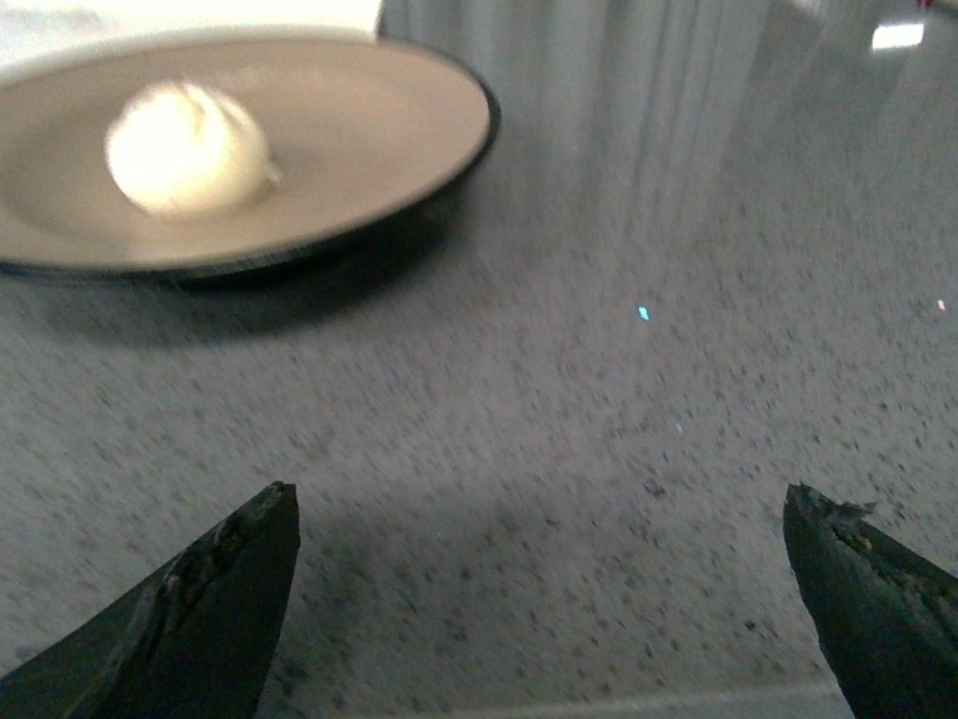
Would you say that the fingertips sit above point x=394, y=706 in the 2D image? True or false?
True.
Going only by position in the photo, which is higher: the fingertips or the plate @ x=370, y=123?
The plate @ x=370, y=123.
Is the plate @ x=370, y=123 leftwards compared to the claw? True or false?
True.
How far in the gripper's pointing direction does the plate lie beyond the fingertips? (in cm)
22.5 cm.
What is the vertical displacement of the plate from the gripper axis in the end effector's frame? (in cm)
2.9 cm up.
